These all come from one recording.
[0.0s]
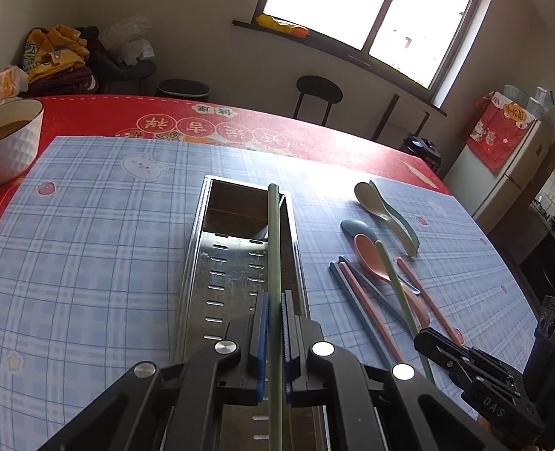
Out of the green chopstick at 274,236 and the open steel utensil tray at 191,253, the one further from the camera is the open steel utensil tray.
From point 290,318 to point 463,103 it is 86 inches.
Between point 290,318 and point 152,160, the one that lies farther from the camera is point 152,160.
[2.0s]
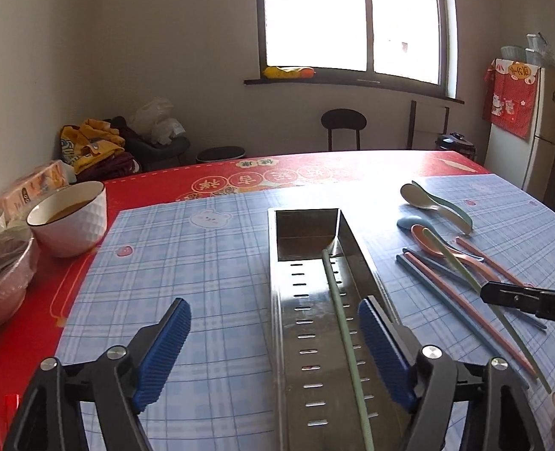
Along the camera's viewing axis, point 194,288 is 10 inches out.
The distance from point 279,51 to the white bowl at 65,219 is 54 inches.
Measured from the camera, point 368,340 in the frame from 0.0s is 9 inches away.
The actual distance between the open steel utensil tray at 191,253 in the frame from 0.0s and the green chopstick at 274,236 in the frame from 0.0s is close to 3 inches.
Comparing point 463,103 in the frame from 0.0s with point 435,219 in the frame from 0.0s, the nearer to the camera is point 435,219 in the frame from 0.0s.
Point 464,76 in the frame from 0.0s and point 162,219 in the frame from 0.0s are 83 inches apart.
